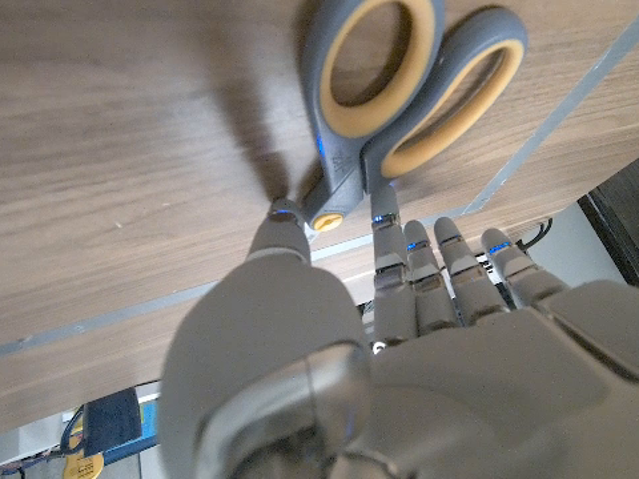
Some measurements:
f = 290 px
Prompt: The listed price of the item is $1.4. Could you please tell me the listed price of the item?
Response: The listed price of the item is $1.4.

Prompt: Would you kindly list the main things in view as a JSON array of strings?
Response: ["scissors", "robotic hand", "wood-grain tabletop", "grey tape lines", "cables"]

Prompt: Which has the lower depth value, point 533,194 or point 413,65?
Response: point 413,65

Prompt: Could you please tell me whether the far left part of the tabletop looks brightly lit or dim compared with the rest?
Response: The tabletop is lit unevenly, with soft shadows falling across its left side.

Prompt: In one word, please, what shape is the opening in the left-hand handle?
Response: Oval

